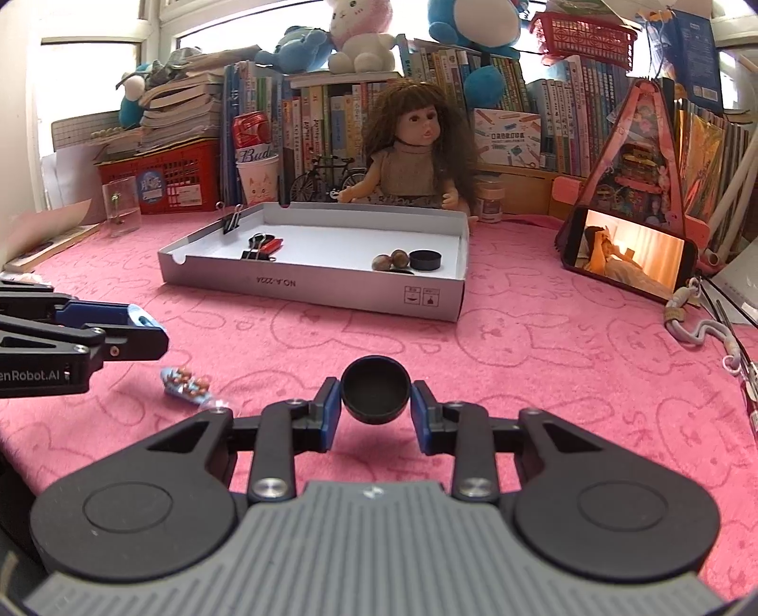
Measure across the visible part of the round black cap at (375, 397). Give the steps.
Physical size ~ 3.0 cm
Opposite edges: (375, 355), (375, 424)
Apparent size = 424 - 355 = 69 px
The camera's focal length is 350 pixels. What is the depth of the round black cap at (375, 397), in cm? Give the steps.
Depth = focal length * physical size / apparent size = 350 * 3.0 / 69 = 15.2 cm
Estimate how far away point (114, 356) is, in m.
0.140
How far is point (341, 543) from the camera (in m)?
0.043
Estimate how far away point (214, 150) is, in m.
0.612
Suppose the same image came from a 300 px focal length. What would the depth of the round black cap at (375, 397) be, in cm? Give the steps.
Depth = focal length * physical size / apparent size = 300 * 3.0 / 69 = 13.0 cm
